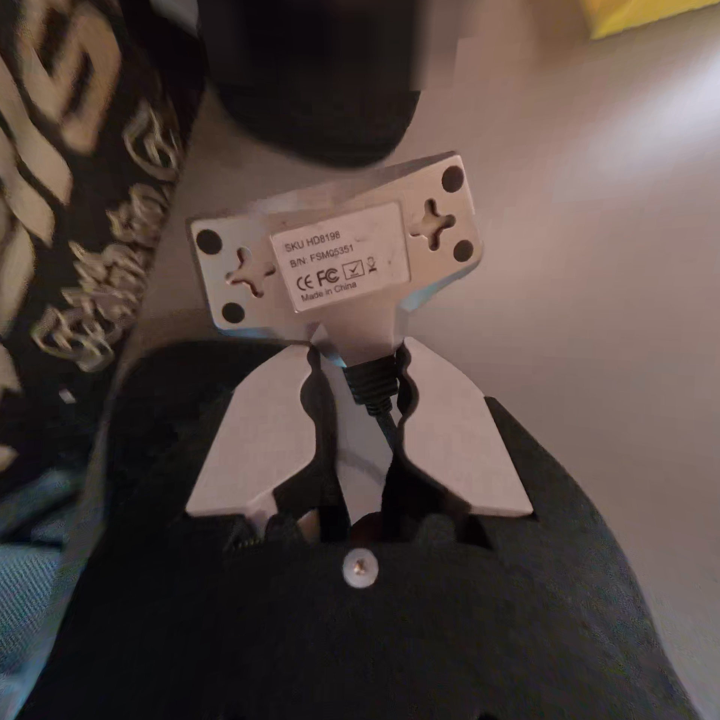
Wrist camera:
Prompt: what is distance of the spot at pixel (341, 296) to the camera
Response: 112 mm

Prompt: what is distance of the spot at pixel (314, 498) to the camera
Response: 77 mm

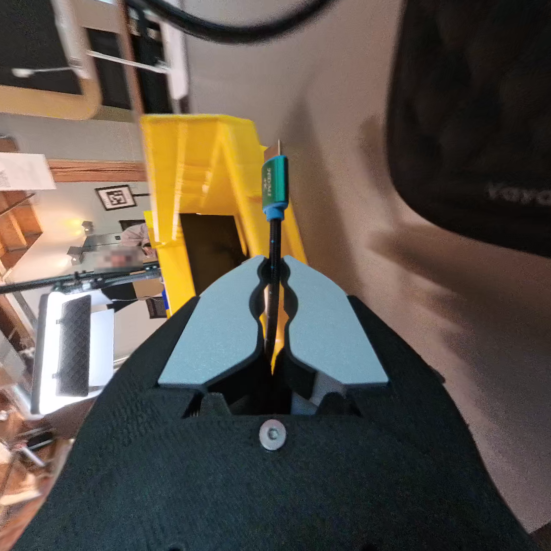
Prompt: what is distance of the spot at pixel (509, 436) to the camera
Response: 96 mm

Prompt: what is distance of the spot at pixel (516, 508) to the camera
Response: 98 mm

